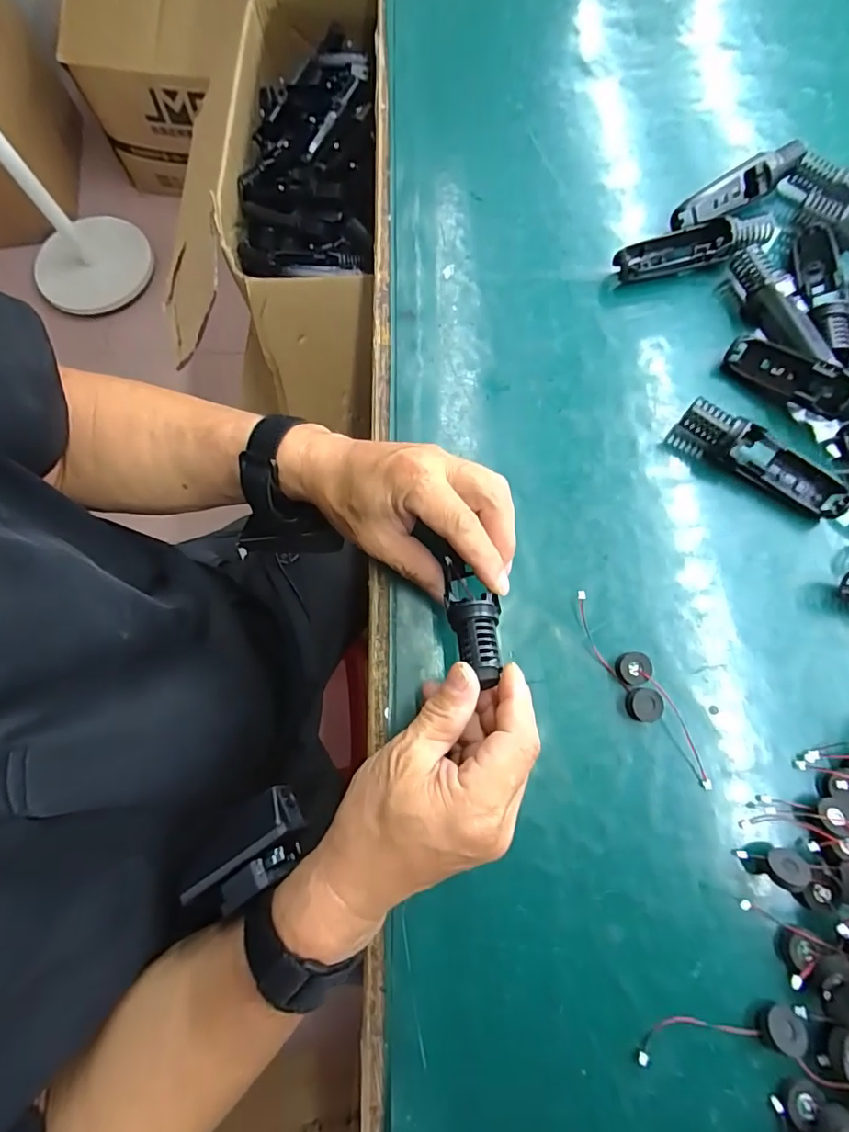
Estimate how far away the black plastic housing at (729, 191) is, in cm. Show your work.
Endpoints: (669, 228), (806, 150)
Real size ≈ 13.1 cm
Size in pixels = √((806 - 669)² + (228 - 150)²) = 158 px
Focal length ≈ 520 px
Depth = focal length · real size / size in pixels = 520 · 13.1 / 158 = 43.1 cm
